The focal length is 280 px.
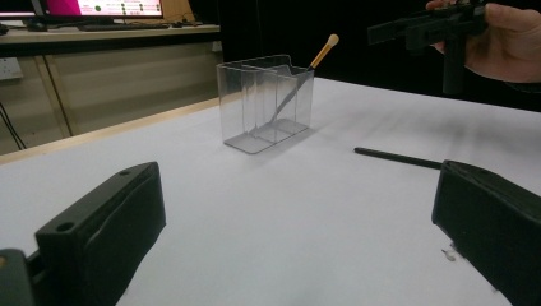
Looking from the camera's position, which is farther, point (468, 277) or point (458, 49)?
point (458, 49)

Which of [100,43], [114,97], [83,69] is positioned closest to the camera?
[100,43]

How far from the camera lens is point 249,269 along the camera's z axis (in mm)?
188

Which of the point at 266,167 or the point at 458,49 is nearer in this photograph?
the point at 266,167

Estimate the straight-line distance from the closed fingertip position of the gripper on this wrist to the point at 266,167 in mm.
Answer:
201

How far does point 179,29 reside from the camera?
4.871ft

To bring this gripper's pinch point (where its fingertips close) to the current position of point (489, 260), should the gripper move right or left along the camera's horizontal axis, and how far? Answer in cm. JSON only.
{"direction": "right", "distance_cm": 4.6}

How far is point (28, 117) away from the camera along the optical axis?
1163mm

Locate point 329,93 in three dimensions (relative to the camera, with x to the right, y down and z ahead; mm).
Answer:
(125, -127, 589)

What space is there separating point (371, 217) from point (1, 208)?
12.79 inches

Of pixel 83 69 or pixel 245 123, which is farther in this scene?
pixel 83 69

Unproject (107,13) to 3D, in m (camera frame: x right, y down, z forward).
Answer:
(-0.912, -0.783, 1.535)

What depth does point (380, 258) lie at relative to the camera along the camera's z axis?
19.8 centimetres

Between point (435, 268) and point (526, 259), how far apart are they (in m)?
0.153

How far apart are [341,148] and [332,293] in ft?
0.699

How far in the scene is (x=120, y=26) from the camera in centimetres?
151.0

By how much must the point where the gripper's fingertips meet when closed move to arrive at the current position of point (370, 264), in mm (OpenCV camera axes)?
(60, 70, 79)

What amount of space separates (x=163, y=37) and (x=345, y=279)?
49.44 inches

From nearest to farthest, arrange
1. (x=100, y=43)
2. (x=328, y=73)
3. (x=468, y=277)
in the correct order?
(x=468, y=277)
(x=100, y=43)
(x=328, y=73)

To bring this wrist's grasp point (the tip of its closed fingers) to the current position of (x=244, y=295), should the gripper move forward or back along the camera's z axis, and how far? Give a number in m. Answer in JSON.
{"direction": "forward", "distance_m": 0.058}

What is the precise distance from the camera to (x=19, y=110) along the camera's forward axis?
1.132 m

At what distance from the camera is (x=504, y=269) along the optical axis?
6.6cm

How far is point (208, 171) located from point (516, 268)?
0.272 m

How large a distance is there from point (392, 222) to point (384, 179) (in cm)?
7.0

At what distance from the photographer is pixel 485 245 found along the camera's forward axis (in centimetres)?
7.0

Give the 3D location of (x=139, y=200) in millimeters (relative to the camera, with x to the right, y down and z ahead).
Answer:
(-35, 13, 75)

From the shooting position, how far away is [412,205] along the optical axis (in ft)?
0.826
